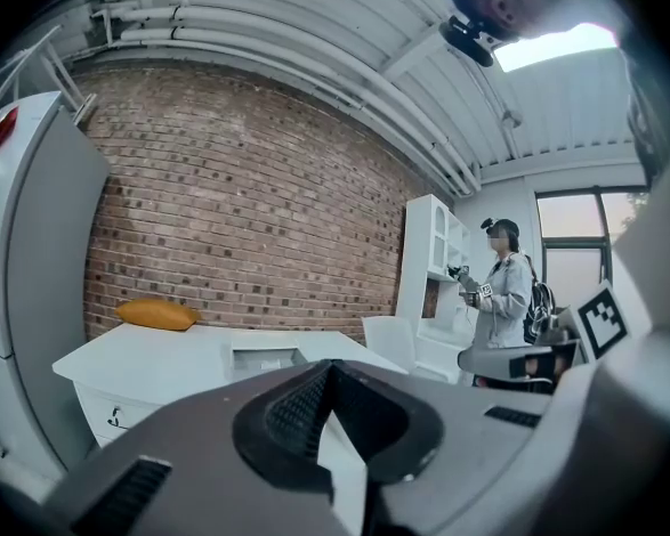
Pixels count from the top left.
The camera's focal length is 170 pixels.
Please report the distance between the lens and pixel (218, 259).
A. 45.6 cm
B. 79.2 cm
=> B. 79.2 cm
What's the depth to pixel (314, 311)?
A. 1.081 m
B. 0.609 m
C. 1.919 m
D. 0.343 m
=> A. 1.081 m
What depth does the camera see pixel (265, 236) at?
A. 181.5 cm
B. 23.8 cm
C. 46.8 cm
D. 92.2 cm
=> D. 92.2 cm
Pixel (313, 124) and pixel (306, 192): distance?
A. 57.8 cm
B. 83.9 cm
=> A. 57.8 cm
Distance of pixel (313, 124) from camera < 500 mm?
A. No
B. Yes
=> A. No
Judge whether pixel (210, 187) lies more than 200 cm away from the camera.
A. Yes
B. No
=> B. No
